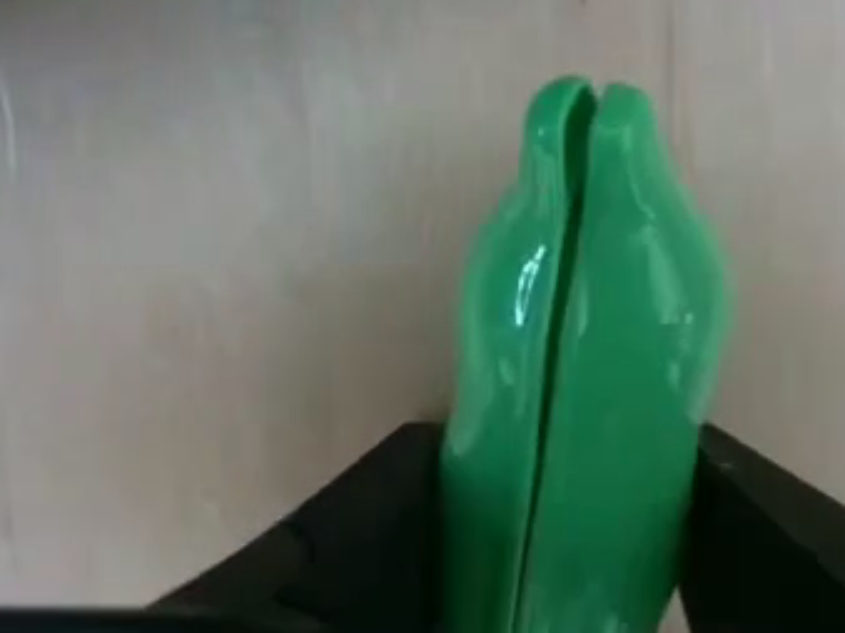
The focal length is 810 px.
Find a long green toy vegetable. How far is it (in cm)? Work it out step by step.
Pixel: (579, 315)
Edges: (449, 414), (696, 449)
Apparent size = sqrt((696 - 449)**2 + (449 - 414)**2) = 249 px
Physical size ~ 2.6 cm
Distance from the camera = focal length * physical size / apparent size = 810 * 2.6 / 249 = 8.5 cm
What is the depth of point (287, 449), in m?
0.10
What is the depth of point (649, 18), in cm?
9.1
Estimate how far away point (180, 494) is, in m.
0.10
